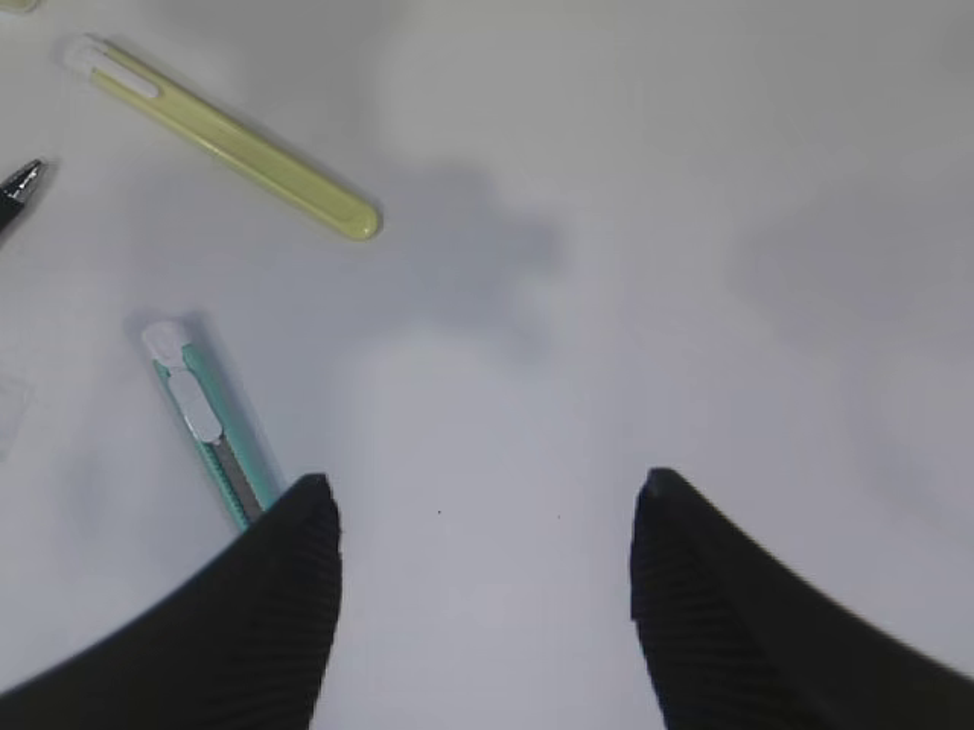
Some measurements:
Question: fingers to the teal utility knife near (190, 384) how far
Answer: Around 18.7 cm, I'd say.

